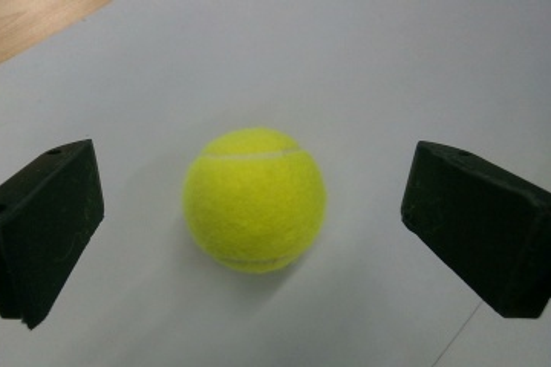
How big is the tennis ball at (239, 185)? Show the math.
Actual size: about 6.1 cm
Edges: (203, 149), (304, 250)
Size in pixels = sqrt((304 - 203)^2 + (250 - 149)^2) = 143 px
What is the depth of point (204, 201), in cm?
13.2
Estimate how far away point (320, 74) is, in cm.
22.4
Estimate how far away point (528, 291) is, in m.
0.066
